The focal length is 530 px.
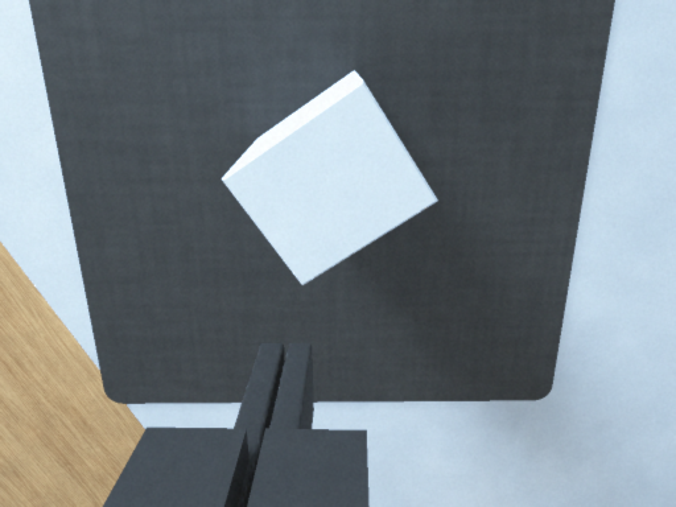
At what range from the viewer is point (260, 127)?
27.7cm

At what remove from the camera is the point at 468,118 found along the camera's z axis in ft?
0.91

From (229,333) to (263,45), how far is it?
16.4 cm

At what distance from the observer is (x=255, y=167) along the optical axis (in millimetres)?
188

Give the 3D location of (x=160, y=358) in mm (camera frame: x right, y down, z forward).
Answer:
(-109, 65, 327)

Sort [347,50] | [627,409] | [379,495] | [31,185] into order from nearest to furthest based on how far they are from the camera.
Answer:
[347,50] → [31,185] → [627,409] → [379,495]

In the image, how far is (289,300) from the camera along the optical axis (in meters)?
0.31

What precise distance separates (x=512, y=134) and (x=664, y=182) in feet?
0.30

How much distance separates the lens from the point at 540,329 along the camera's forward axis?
321mm

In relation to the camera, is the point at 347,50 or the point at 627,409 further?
the point at 627,409

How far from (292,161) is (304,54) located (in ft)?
0.34

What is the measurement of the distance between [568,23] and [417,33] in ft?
0.24

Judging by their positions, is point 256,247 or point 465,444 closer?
point 256,247

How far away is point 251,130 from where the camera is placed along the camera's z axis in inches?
10.94

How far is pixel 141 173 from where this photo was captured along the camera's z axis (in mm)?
286

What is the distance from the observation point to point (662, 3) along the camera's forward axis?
0.26 m

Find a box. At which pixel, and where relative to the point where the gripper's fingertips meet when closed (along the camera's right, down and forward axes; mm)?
[329, 180], offset (8, -54, 70)

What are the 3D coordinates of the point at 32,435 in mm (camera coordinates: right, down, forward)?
(-683, 406, 1187)
